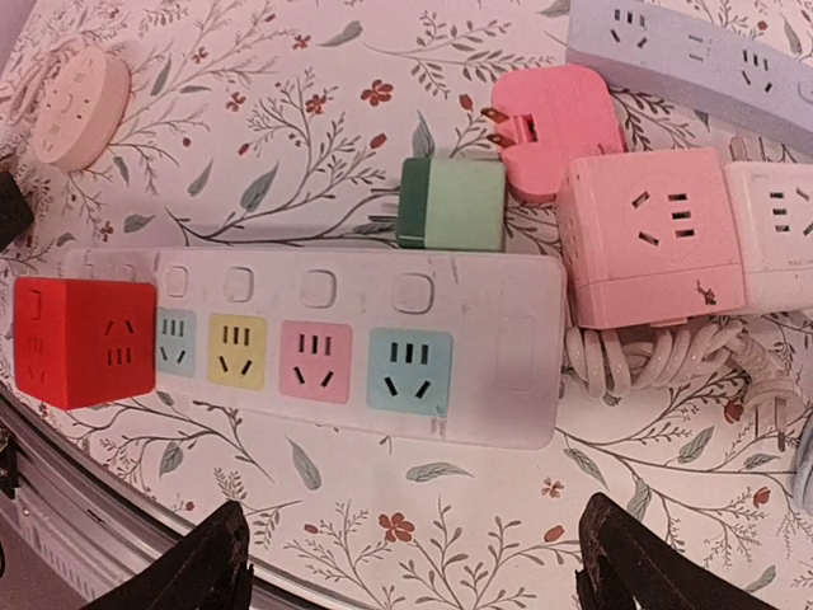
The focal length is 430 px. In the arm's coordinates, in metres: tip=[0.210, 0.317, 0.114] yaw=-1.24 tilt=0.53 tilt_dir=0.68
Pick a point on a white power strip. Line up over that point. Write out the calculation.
White power strip: pixel (436, 346)
Where the gripper would land: (449, 445)
Gap right in the picture ≈ -0.004 m
Gap up in the picture ≈ 0.041 m
Picture right, in the arm's axes = (cos(yaw), sin(yaw)) = (cos(-1.24), sin(-1.24)) = (0.325, -0.946)
Picture up, in the arm's axes = (-sin(yaw), cos(yaw)) = (0.946, 0.325)
Move = gap right × picture right + gap up × picture up = -0.004 × (0.325, -0.946) + 0.041 × (0.946, 0.325) = (0.037, 0.017) m
Target = tip + move = (0.210, 0.317) + (0.037, 0.017) = (0.247, 0.334) m
Distance to move = √(0.037² + 0.017²) = 0.041 m
Lined up already (within 0.02 m)? 0.041 ≥ 0.02, so no
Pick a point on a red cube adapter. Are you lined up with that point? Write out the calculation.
Red cube adapter: pixel (83, 331)
Where the gripper would land: (449, 445)
Gap right in the picture ≈ -0.153 m
Gap up in the picture ≈ 0.047 m
Picture right, in the arm's axes = (cos(yaw), sin(yaw)) = (cos(-1.24), sin(-1.24)) = (0.325, -0.946)
Picture up, in the arm's axes = (-sin(yaw), cos(yaw)) = (0.946, 0.325)
Move = gap right × picture right + gap up × picture up = -0.153 × (0.325, -0.946) + 0.047 × (0.946, 0.325) = (-0.005, 0.160) m
Target = tip + move = (0.210, 0.317) + (-0.005, 0.160) = (0.205, 0.477) m
Distance to move = √((-0.005)² + 0.160²) = 0.160 m
Lined up (within 0.02 m)? 0.160 ≥ 0.02, so no
